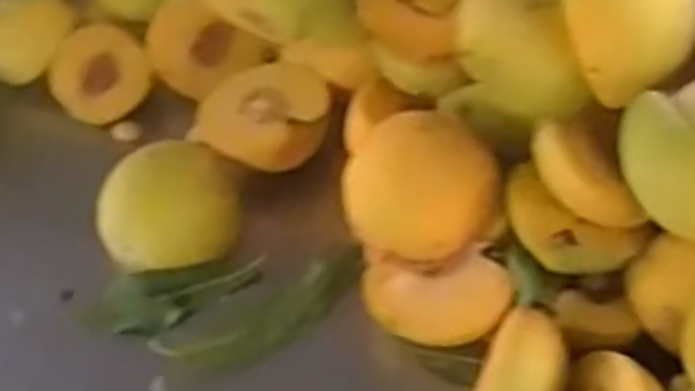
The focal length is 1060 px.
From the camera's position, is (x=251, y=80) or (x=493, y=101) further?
(x=251, y=80)

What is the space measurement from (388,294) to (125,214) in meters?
0.14

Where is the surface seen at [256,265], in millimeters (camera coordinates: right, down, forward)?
(-43, 33, 505)

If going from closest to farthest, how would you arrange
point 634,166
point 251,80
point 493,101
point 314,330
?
point 634,166, point 493,101, point 314,330, point 251,80

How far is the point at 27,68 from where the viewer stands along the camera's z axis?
57.3cm

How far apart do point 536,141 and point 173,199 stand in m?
0.18

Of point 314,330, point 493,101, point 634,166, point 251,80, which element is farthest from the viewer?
point 251,80

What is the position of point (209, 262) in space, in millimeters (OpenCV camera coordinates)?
(-65, 32, 501)

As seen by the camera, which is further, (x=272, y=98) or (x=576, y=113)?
(x=272, y=98)

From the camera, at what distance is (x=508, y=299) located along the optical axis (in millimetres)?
436

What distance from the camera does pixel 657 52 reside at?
1.299 feet

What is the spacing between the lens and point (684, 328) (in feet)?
1.32

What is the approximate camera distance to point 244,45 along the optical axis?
0.56 metres

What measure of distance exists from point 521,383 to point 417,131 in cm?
11.6

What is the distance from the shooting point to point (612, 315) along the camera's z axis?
16.74 inches

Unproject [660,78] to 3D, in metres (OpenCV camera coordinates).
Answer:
(0.120, -0.045, 0.402)

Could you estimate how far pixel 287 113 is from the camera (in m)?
0.51

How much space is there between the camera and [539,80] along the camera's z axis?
1.384 ft

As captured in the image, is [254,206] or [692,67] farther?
[254,206]

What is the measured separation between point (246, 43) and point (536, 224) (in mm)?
201

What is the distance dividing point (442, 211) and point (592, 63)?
92 millimetres

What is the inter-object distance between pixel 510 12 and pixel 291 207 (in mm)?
165

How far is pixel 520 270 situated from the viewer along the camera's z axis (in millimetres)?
437
